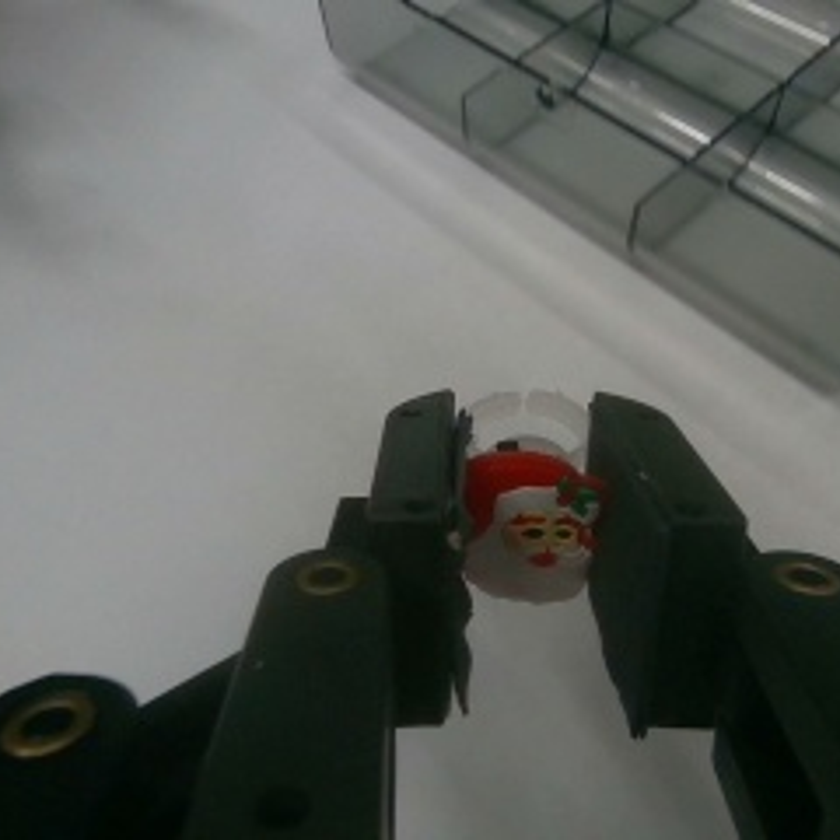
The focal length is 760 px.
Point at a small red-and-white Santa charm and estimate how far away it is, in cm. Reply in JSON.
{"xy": [533, 498], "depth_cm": 8.6}
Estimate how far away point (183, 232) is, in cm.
22.0
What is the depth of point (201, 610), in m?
0.164
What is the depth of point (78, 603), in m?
0.167
